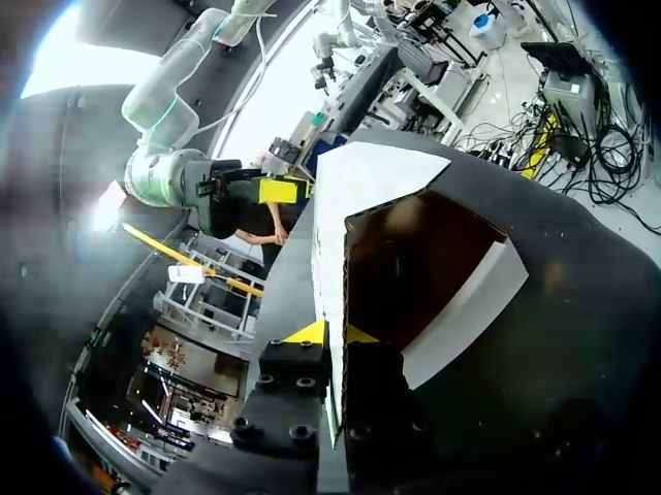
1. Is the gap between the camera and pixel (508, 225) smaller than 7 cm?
no
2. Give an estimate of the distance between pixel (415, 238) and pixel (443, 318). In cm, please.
7.7
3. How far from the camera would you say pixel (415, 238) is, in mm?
172
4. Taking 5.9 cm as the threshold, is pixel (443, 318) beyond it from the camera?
yes
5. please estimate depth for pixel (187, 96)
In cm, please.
257.8
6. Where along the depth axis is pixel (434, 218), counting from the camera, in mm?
160
